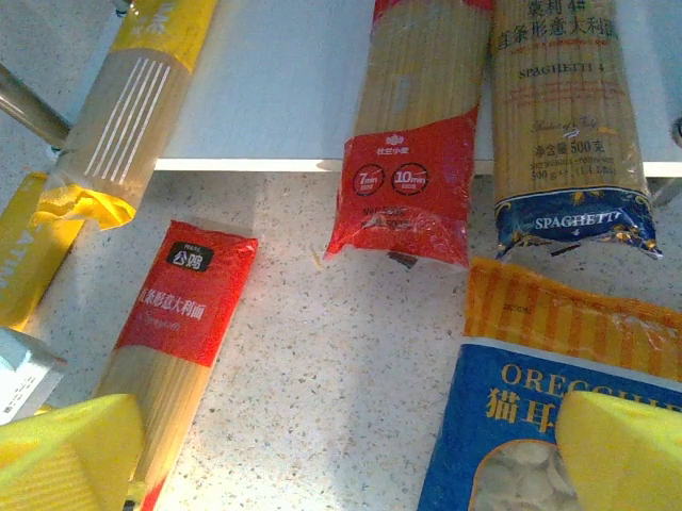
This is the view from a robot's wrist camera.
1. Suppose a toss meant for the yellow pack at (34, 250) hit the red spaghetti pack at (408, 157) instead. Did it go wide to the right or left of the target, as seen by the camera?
right
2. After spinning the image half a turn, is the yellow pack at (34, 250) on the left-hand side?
no
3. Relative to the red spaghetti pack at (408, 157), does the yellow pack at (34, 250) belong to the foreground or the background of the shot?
the background
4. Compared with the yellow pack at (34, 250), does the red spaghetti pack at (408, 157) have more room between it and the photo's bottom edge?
yes
